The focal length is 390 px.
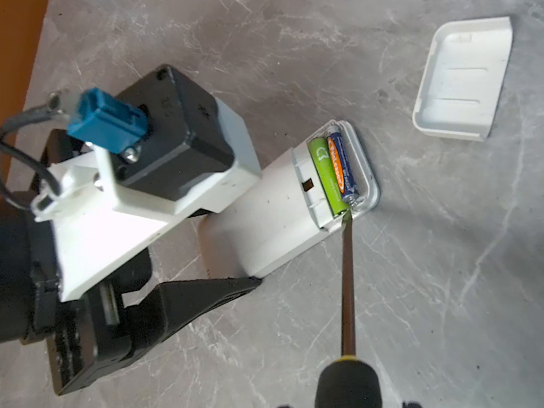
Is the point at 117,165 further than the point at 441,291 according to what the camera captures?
No

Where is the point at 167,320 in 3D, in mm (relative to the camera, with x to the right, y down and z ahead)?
(-44, 49, 186)

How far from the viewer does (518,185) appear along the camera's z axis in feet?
0.511

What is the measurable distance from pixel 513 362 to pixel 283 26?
25.2 cm

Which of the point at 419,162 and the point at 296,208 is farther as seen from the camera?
the point at 296,208

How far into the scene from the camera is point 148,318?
19.2 cm

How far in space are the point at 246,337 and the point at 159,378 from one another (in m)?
0.093

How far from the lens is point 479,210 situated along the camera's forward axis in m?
0.166

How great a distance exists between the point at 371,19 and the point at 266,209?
12.8cm

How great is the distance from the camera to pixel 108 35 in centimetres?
51.2

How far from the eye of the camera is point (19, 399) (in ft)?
1.514

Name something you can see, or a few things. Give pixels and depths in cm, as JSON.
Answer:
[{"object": "loose white cover", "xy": [463, 78], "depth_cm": 18.1}]

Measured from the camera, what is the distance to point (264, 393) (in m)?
0.234

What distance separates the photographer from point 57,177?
145 mm

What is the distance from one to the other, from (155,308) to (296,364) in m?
0.084

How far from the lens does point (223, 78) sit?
33.1 cm

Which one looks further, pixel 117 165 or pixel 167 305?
pixel 167 305

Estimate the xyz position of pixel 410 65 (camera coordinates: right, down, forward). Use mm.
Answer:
(78, -74, 209)
